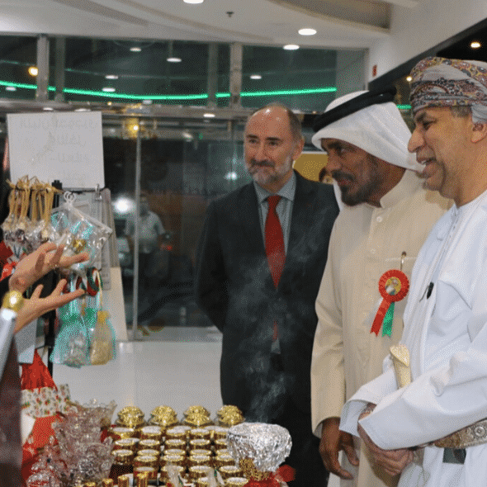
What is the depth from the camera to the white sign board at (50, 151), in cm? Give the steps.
Edges: (8, 150), (103, 150)
Physical size across the view ≈ 33.9 cm
Size in the image = 103 - 8 = 95 px
Focal length ≈ 790 px
Distance = focal length * physical size / size in the image = 790 * 33.9 / 95 = 281.9 cm
